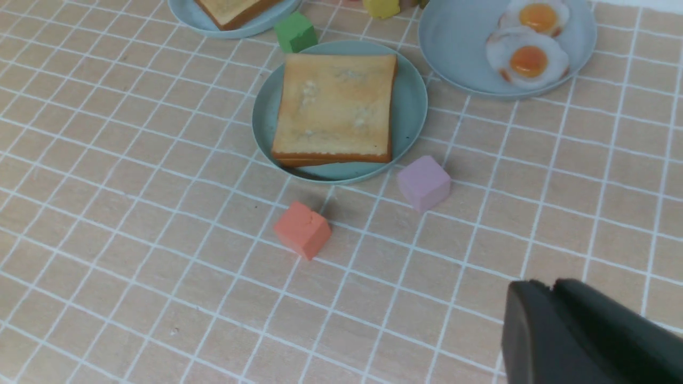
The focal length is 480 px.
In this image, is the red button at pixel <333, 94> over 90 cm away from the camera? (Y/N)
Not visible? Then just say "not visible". not visible
